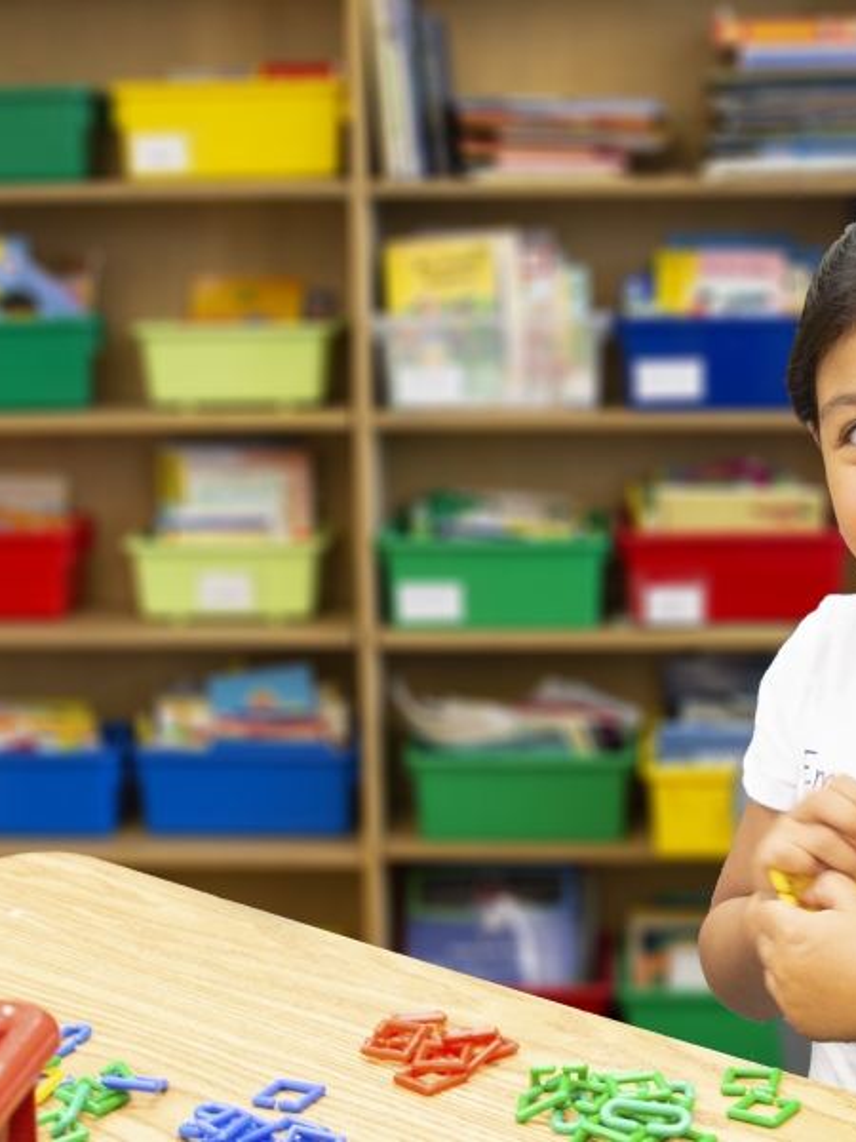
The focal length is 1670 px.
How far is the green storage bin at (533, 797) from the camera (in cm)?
286.3
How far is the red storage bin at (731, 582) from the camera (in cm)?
282.8
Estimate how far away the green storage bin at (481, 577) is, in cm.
283.0
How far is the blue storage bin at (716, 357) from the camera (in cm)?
279.7
